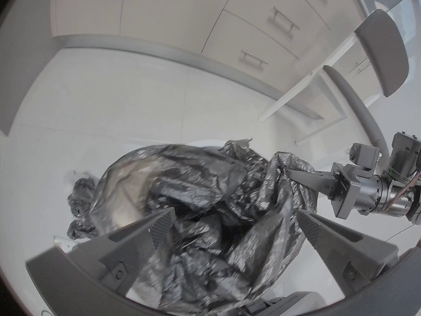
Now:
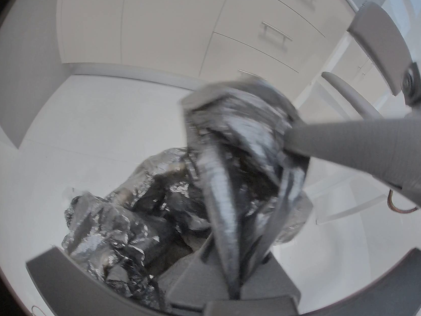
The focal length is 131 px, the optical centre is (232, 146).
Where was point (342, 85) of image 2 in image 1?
[342, 82]
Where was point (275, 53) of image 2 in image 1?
[280, 39]
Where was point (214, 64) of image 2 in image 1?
[218, 42]
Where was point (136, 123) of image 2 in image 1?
[135, 98]
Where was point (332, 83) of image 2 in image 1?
[333, 79]
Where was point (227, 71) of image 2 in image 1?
[231, 50]
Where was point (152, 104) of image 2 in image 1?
[150, 78]
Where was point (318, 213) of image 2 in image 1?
hidden
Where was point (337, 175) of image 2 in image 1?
[329, 159]
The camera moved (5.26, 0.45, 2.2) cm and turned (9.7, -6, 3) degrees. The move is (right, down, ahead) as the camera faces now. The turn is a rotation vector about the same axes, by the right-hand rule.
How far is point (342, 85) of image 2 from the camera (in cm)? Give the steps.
In image 1: (342, 82)
Lens distortion: too large to triangulate
Depth: about 26.5 cm
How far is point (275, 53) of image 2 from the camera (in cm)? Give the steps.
In image 1: (280, 39)
Lens distortion: too large to triangulate
Depth: about 49.3 cm
